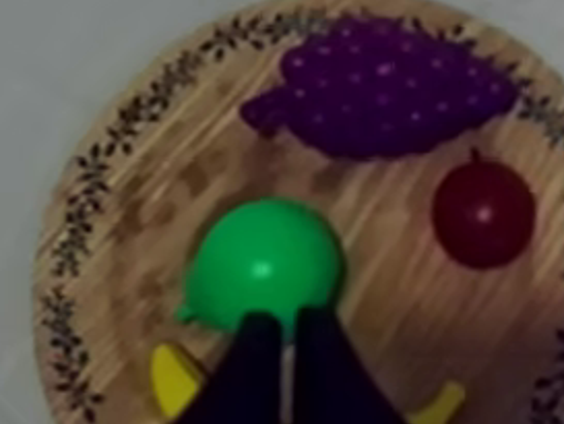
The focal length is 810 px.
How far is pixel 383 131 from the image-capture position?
367mm

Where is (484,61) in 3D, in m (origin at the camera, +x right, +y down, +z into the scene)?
(0.095, -0.071, 0.367)

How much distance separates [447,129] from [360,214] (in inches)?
2.36

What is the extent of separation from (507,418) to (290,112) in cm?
17.4

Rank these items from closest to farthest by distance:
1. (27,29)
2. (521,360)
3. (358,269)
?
(521,360) < (358,269) < (27,29)

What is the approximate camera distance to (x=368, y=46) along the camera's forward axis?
0.365 metres

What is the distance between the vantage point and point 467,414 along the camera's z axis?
0.342m

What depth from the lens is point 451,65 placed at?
0.361 m

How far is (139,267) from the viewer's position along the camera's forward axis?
0.419 m

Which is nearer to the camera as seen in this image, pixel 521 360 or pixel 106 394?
pixel 521 360

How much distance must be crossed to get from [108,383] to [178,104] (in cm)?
15.6

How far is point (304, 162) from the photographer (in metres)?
0.412

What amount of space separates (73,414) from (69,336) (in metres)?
0.043

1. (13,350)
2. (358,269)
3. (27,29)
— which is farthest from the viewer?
(27,29)

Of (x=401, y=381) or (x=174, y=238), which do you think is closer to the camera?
(x=401, y=381)

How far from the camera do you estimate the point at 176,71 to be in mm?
445

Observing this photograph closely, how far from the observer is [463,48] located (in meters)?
0.368

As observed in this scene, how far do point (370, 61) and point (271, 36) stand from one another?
88 millimetres

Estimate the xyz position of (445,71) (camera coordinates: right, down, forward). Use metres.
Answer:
(0.075, -0.064, 0.361)

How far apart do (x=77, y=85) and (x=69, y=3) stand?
67mm

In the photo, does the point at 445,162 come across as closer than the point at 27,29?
Yes

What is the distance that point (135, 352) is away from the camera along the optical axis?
0.400 meters

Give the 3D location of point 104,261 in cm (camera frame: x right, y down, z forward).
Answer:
(-9.4, 2.7, 42.1)
